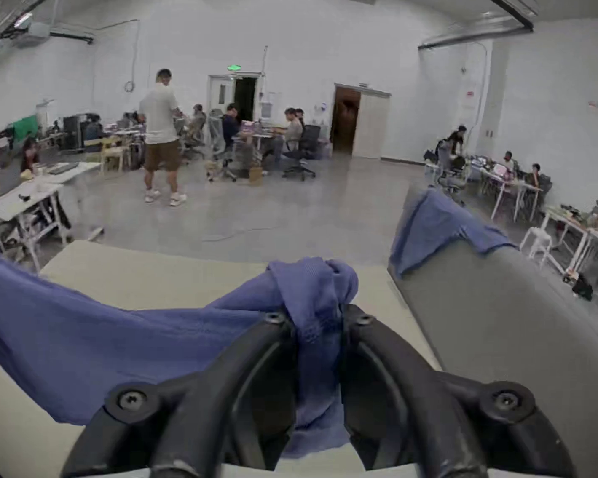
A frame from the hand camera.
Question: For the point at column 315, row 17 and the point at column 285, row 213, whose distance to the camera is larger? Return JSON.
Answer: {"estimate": "point at column 315, row 17"}

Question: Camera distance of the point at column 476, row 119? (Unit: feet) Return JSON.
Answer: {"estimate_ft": 16.5}

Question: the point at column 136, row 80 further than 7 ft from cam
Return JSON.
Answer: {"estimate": true}

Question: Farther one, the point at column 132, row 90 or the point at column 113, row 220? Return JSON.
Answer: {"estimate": "point at column 132, row 90"}

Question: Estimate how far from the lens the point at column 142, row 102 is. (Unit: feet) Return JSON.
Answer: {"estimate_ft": 7.0}

